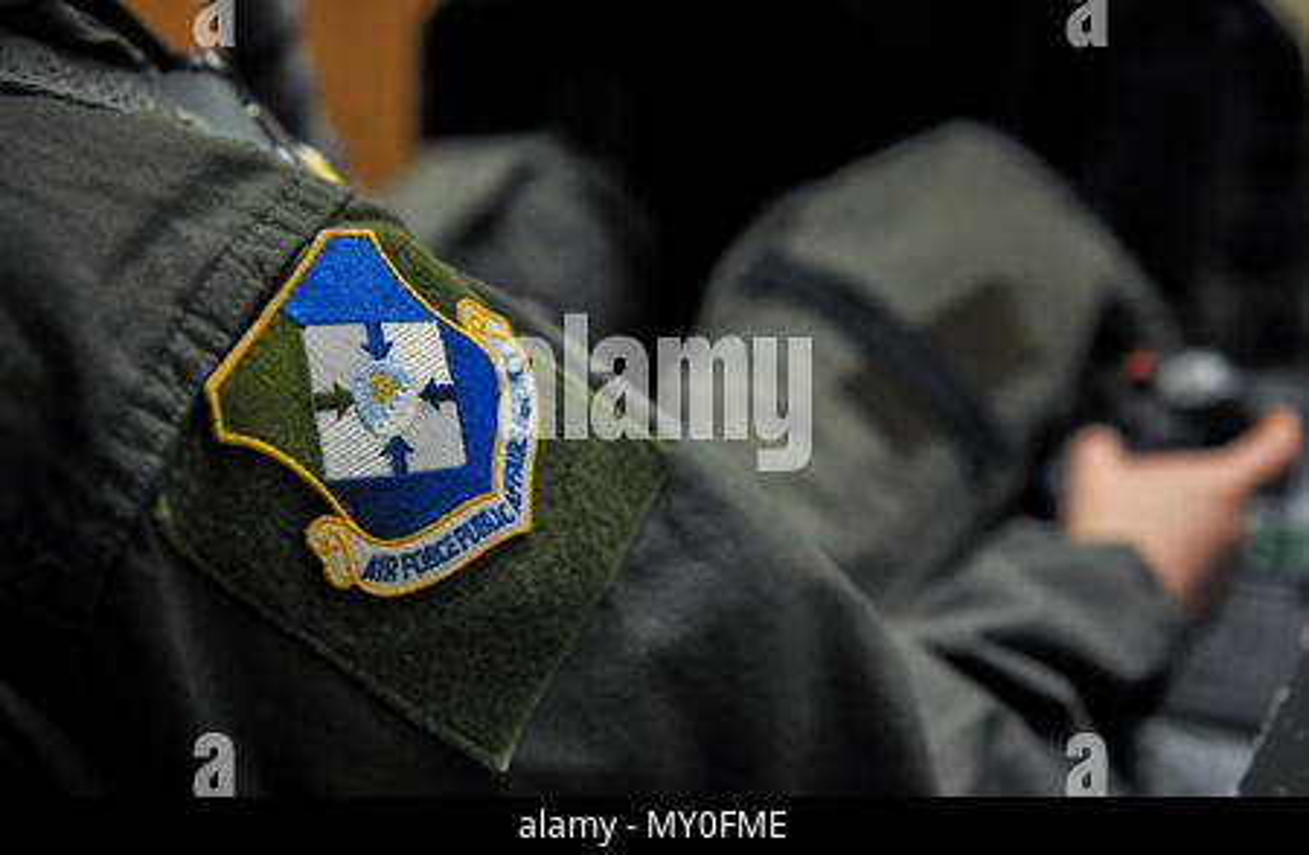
### How wide is the embroidered shoulder patch where the fingers would close on it (centimeters)? Number only.
7.7

### Give me the width of the velcro patch backing, please. In centimeters, please. Number only.
10.0

### i need the depth for the velcro patch backing
In centimeters, please. Number only.
44.4

### Report the depth value at the embroidered shoulder patch. In centimeters, please. Number only.
43.2

